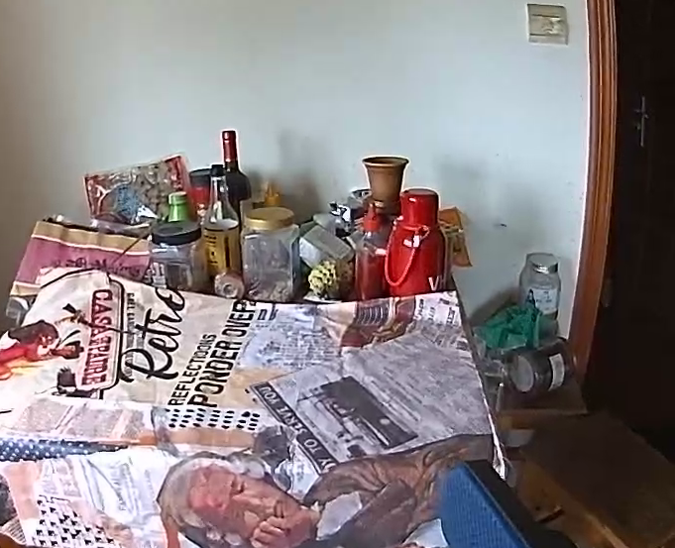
The range from the camera to pixel column 438, row 14 is 117.0 centimeters.
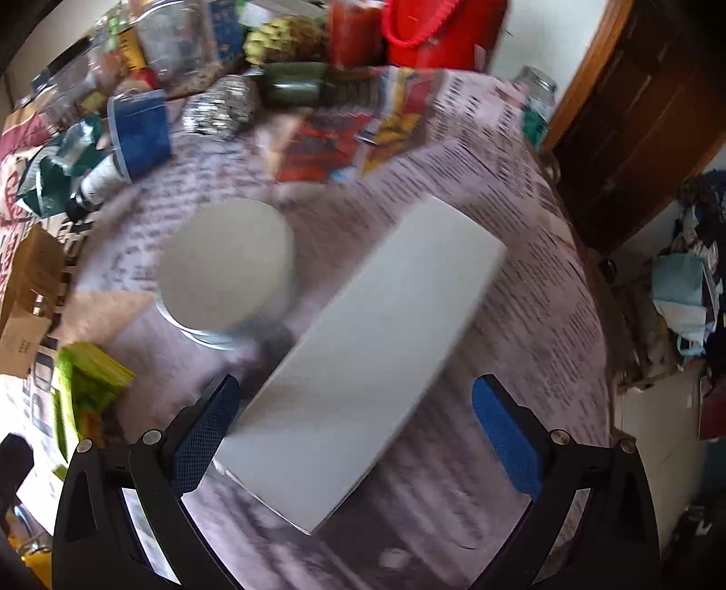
The range from the camera to pixel column 352, row 523 is 9.9 centimeters.
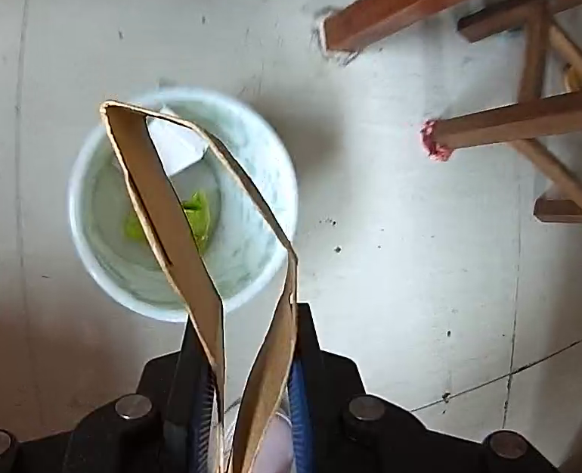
The range from the camera to pixel column 393, row 304 is 64.5 centimeters.
